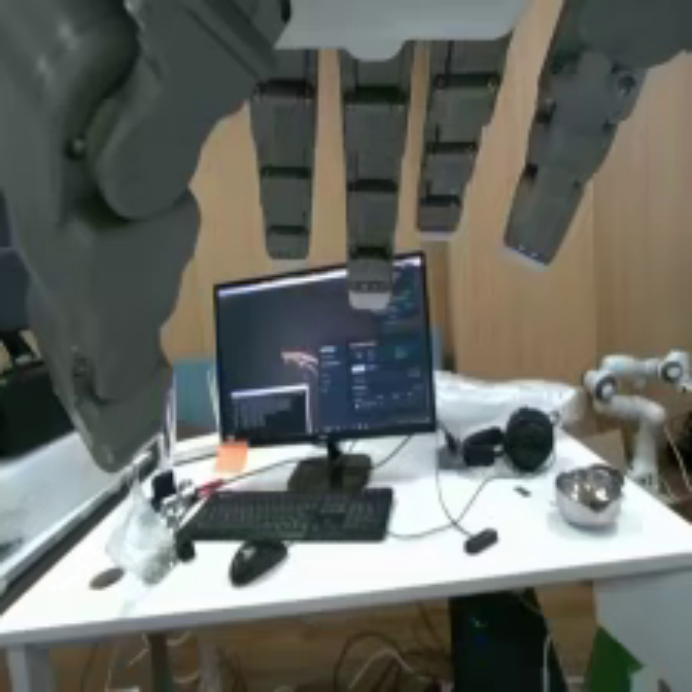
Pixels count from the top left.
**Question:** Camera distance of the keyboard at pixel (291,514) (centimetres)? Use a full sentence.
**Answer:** In camera coordinates, the keyboard at pixel (291,514) has a depth of 90.3 centimetres.

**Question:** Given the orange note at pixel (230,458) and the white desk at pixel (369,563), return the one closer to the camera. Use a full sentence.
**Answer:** Of the orange note at pixel (230,458) and the white desk at pixel (369,563), the lower depth value goes to the white desk.

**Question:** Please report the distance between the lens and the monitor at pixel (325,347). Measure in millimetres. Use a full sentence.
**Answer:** In this image, the depth of the monitor at pixel (325,347) is roughly 1061 millimetres.

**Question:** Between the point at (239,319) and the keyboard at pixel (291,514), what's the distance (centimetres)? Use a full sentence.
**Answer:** The segment joining the point at (239,319) and the keyboard at pixel (291,514) has a length of 41.1 centimetres.

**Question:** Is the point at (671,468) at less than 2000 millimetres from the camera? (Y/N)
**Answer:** N

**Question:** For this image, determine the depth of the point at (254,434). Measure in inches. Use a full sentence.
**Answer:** The camera is separated from the point at (254,434) by 42.6 inches.

